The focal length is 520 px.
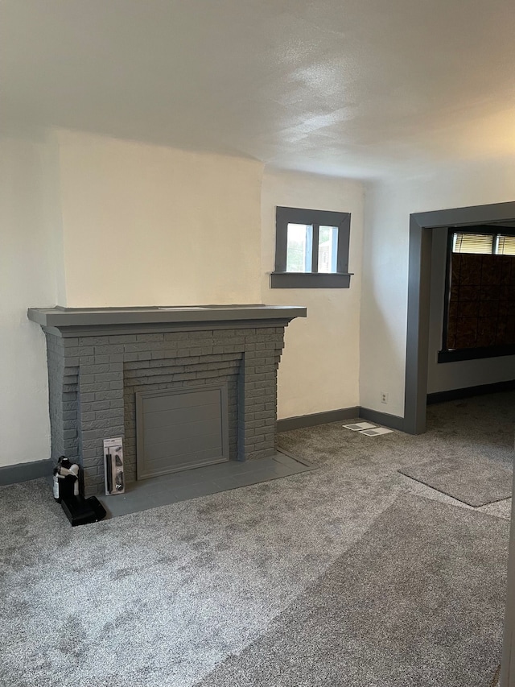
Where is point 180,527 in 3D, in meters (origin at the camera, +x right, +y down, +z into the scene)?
(-0.45, 1.08, 3.04)

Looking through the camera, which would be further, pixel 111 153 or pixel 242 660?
pixel 111 153

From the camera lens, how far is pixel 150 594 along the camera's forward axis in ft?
7.89

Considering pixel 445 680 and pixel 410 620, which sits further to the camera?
pixel 410 620

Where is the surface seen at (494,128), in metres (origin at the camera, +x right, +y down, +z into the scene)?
(1.50, -1.36, 3.30)

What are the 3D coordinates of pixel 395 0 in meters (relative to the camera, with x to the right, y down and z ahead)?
(0.47, -1.17, 1.78)

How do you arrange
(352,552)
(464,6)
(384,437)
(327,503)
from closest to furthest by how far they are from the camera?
1. (464,6)
2. (352,552)
3. (327,503)
4. (384,437)

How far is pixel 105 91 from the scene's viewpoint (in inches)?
104

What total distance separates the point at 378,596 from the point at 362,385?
320 centimetres

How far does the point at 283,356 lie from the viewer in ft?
16.1

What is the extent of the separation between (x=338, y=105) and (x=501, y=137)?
53.7 inches

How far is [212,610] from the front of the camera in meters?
2.29

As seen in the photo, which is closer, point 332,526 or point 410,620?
point 410,620

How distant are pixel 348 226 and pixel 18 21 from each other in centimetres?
369

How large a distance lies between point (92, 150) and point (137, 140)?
31cm

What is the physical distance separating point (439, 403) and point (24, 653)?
203 inches

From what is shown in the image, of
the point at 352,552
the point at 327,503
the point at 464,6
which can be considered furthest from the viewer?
the point at 327,503

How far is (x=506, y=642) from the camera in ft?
3.36

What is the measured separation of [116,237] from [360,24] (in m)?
2.20

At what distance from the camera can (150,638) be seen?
2113 millimetres

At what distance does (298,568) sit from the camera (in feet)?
8.64

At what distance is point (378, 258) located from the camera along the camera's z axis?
16.9 ft

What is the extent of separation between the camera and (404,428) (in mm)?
5008
